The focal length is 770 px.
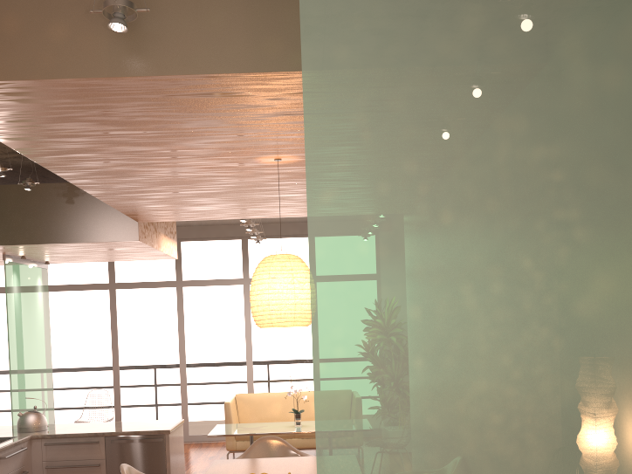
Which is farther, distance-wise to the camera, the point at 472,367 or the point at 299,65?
the point at 299,65

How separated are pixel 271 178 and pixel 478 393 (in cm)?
360

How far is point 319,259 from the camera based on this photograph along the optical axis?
81.7 inches

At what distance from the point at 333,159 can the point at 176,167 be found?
119 inches

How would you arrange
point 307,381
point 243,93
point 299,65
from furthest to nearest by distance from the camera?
point 307,381, point 243,93, point 299,65

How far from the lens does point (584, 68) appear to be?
7.02ft

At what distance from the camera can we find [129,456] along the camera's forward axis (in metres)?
6.48

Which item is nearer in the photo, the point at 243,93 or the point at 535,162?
the point at 535,162

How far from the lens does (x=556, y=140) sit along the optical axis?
2.12 metres

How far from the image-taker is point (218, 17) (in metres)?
3.23

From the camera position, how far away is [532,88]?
2130mm

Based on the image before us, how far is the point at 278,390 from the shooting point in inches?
457

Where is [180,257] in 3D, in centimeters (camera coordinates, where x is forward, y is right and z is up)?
(1180, -206, -31)

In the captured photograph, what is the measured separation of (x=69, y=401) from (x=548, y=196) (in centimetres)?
1075

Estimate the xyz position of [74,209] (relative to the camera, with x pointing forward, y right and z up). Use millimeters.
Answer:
(7435, -2292, 257)

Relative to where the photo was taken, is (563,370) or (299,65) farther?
(299,65)

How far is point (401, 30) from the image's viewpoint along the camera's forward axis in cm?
214

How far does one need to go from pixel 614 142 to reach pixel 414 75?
567 millimetres

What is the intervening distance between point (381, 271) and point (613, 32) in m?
0.89

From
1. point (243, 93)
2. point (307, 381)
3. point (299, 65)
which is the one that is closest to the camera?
point (299, 65)

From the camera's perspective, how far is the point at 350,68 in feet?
7.00

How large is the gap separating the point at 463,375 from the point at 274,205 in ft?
15.6

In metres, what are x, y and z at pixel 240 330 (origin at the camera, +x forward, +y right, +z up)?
(11.69, -1.15, -1.42)
